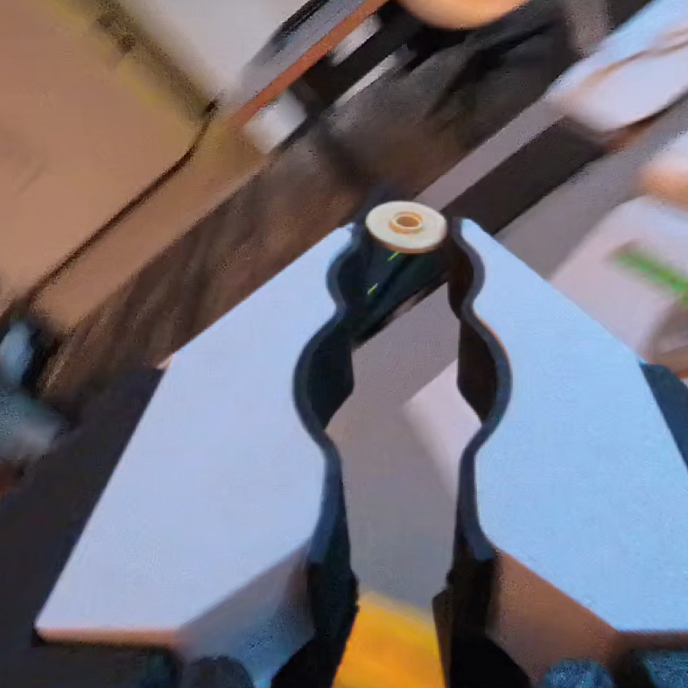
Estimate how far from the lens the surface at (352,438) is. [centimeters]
46.0 cm
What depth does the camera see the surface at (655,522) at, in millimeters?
72 mm
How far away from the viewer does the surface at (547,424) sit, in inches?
3.3 in
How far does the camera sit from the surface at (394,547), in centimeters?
36.4 cm
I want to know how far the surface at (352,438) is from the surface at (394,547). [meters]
0.106 m
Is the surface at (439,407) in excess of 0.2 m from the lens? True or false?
true
